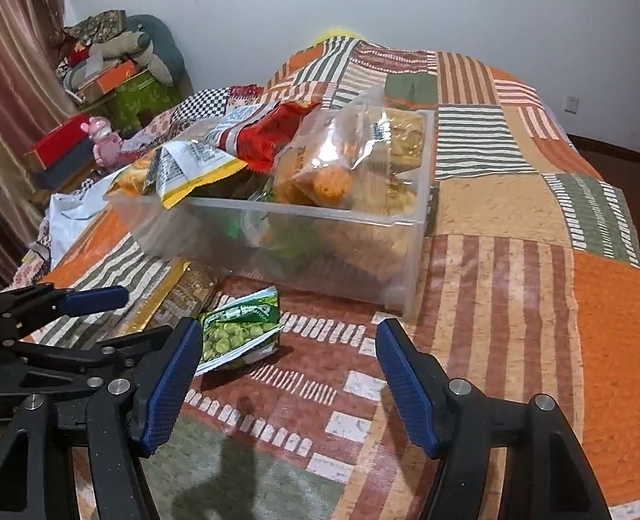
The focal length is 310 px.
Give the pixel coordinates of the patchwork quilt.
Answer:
[524,296]

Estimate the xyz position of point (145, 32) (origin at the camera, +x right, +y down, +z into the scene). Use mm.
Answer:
(-904, -1222, 1159)

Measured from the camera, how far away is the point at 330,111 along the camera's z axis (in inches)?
10.59

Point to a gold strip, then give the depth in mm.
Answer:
(179,296), 186 mm

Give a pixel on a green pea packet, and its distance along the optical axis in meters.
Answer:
[240, 332], 0.164 meters

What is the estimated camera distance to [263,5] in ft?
3.751

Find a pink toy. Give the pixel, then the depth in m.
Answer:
(105, 143), 0.870 m

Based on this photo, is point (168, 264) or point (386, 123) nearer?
point (386, 123)

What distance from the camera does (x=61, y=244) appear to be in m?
0.572

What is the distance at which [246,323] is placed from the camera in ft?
0.563

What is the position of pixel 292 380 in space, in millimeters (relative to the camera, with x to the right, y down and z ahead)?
(-14, 65, 160)

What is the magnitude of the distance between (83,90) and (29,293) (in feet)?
5.310

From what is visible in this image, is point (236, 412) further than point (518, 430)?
Yes

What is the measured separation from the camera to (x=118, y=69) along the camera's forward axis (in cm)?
114.3

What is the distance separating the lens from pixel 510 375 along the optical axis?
0.471 feet

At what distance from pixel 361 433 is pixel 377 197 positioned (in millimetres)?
118

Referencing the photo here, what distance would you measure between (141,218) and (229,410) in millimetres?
163

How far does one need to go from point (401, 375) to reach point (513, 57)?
65.54 inches

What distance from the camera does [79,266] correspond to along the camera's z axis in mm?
274

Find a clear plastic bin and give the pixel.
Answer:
(408, 260)

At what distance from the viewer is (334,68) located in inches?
21.76

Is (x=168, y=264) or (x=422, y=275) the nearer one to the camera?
(x=422, y=275)
